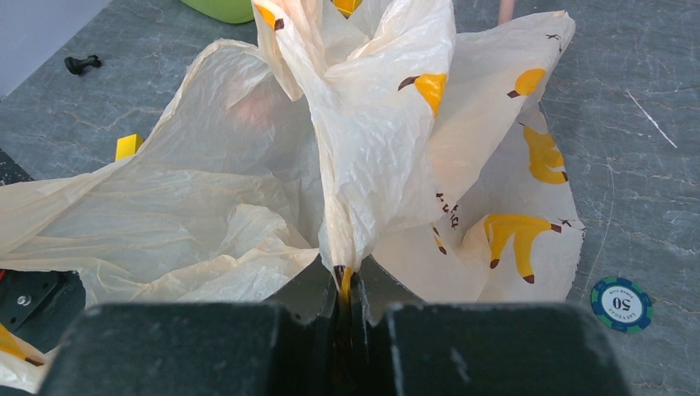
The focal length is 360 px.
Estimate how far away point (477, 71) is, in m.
0.24
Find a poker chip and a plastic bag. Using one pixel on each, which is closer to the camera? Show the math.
Poker chip: at (621, 304), depth ≈ 26.5 cm
Plastic bag: at (342, 206), depth ≈ 10.5 cm
Comparison: 10.5 < 26.5
Closer: plastic bag
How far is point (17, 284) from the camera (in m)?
0.36
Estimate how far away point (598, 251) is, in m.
0.28
